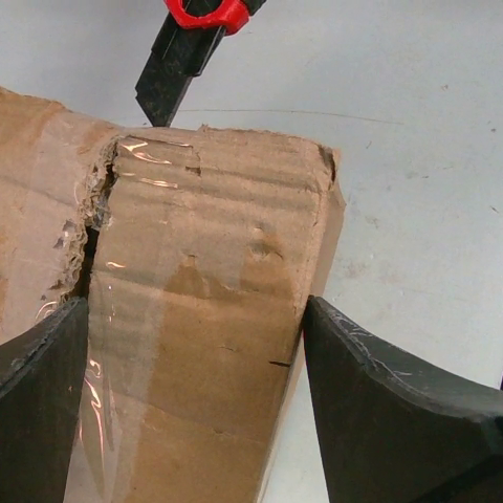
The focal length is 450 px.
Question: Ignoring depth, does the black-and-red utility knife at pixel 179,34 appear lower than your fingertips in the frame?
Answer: no

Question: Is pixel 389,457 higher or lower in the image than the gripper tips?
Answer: lower

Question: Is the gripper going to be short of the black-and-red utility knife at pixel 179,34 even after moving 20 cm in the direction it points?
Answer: no

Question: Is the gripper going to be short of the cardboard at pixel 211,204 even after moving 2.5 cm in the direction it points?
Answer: no

